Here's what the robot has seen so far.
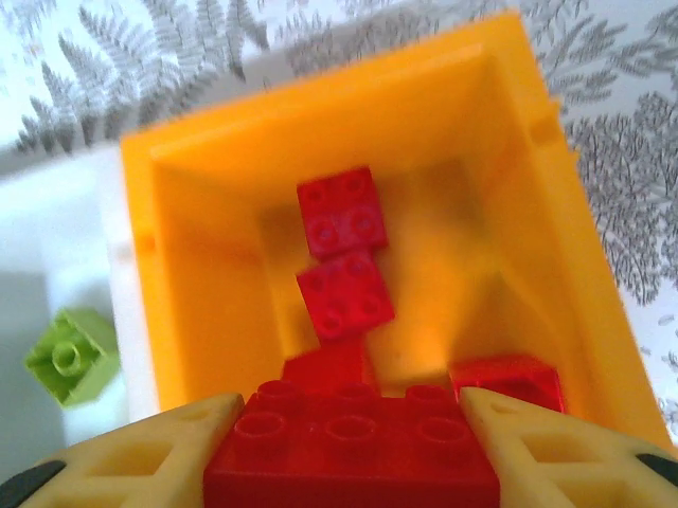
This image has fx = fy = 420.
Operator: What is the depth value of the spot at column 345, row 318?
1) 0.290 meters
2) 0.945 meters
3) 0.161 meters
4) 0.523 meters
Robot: 3) 0.161 meters
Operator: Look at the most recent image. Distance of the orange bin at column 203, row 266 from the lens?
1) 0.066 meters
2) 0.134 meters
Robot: 2) 0.134 meters
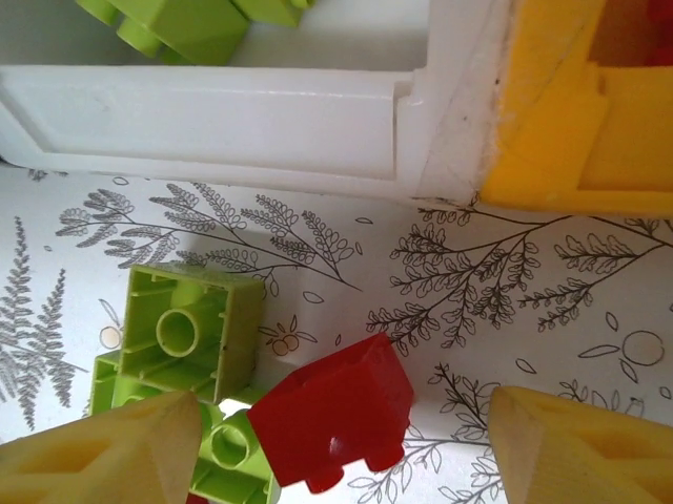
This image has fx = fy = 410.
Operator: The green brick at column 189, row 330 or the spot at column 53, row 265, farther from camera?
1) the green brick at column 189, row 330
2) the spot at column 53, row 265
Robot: 2) the spot at column 53, row 265
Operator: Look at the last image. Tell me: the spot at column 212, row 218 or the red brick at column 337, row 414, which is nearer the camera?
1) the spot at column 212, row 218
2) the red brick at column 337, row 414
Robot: 2) the red brick at column 337, row 414
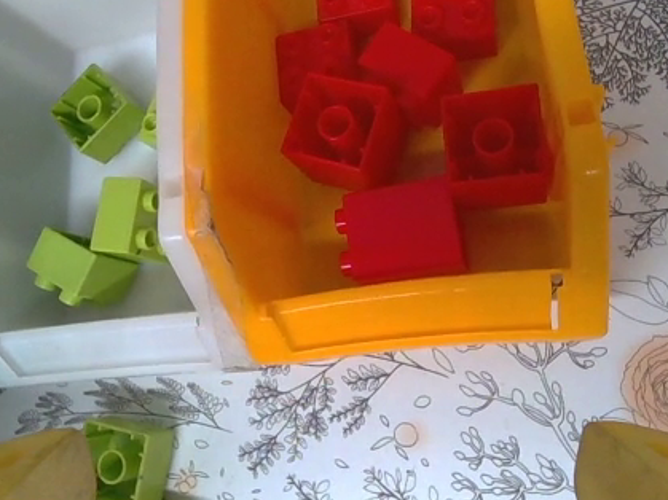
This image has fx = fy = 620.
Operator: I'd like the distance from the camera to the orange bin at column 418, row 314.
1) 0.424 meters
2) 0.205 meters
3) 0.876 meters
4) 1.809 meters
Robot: 2) 0.205 meters
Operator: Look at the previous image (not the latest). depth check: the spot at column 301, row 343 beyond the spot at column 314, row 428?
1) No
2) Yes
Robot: 2) Yes
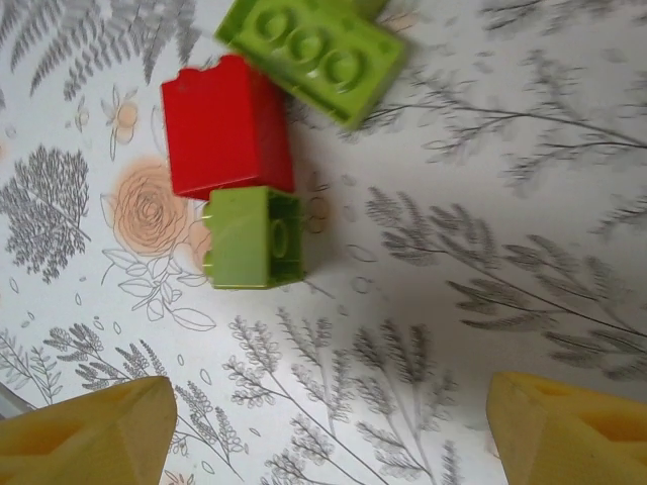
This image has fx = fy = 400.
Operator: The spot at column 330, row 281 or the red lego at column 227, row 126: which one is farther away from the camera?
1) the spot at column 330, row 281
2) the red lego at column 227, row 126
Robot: 1) the spot at column 330, row 281
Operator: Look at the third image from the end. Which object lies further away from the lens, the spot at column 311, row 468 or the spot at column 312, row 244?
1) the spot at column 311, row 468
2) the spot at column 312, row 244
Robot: 2) the spot at column 312, row 244
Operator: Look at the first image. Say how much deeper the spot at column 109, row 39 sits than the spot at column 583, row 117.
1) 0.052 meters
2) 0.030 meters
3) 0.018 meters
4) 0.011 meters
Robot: 1) 0.052 meters
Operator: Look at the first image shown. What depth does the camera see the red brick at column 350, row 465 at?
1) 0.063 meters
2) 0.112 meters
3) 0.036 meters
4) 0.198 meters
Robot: 1) 0.063 meters
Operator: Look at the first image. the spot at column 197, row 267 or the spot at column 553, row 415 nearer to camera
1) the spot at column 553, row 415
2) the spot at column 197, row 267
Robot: 1) the spot at column 553, row 415
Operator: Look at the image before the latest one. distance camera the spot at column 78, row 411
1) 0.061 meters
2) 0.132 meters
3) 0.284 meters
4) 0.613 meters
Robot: 3) 0.284 meters
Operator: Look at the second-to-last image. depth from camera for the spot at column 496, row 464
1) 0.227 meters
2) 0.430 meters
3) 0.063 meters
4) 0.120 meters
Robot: 1) 0.227 meters
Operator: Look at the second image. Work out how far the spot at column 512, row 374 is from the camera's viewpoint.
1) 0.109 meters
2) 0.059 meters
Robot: 1) 0.109 meters
